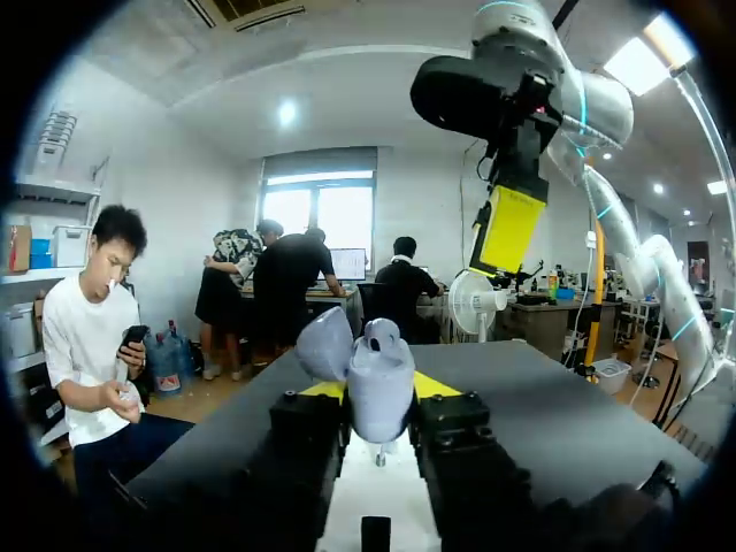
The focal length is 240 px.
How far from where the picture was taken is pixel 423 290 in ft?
6.320

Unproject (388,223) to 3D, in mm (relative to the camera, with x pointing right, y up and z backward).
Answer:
(112, 704, -2898)

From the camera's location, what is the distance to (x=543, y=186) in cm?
9.9

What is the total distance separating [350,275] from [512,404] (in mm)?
2291

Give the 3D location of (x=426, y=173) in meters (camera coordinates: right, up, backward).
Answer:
(0.595, 1.369, -2.806)

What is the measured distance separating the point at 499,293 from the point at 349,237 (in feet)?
7.461

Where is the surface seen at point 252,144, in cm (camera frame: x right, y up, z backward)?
(-161.7, 175.2, -242.3)

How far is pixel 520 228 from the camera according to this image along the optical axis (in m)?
0.110

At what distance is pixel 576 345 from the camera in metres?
1.272

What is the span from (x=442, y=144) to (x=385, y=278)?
2.070m

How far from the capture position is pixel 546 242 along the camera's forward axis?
102.92 inches

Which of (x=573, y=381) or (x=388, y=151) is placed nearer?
(x=573, y=381)

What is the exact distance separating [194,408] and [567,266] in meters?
4.245

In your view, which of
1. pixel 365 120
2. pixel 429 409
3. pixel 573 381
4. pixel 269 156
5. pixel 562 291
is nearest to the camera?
pixel 429 409

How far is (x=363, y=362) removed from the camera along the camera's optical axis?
0.088 metres

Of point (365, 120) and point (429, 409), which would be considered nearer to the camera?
point (429, 409)

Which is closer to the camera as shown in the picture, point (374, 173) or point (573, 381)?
point (573, 381)

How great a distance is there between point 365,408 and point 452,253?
2.897 m

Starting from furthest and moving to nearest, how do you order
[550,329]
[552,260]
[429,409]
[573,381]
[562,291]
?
[552,260]
[562,291]
[550,329]
[573,381]
[429,409]

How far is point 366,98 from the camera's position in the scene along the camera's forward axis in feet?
6.149

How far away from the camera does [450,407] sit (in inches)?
3.02

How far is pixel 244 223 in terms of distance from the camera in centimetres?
292.9
